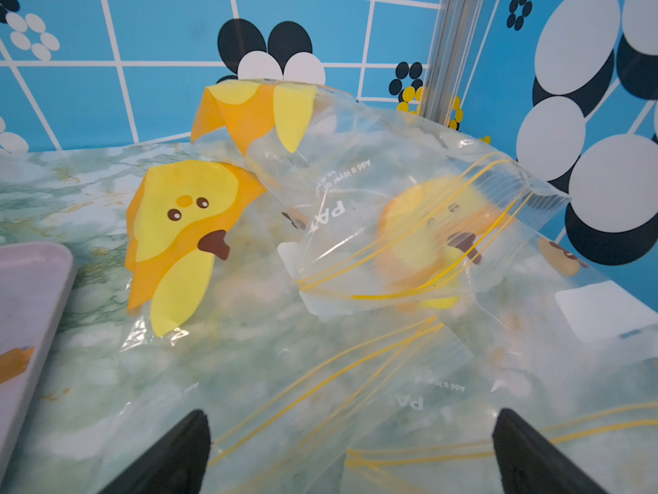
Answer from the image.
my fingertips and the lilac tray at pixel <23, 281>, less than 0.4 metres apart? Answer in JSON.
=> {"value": true}
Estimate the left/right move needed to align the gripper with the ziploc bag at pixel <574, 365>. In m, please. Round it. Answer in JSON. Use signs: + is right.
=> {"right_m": 0.16}
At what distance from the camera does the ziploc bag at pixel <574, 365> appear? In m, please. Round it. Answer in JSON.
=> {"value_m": 0.20}
